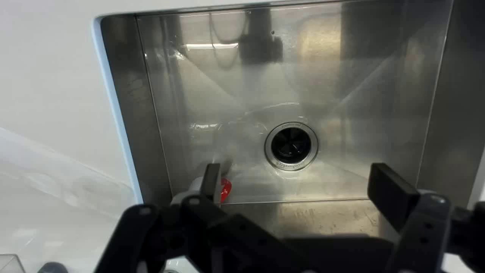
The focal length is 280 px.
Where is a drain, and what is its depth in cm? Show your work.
Position in the image: (292, 143)
Edge pixels: (265, 146), (317, 146)
Span in the image = 317 - 265 = 52 px
True span ≈ 11.6 cm
Depth = focal length * true span / span in the image = 280 * 11.6 / 52 = 62.5 cm
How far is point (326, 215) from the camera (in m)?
0.648
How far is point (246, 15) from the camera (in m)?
0.508
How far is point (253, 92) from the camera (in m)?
0.566
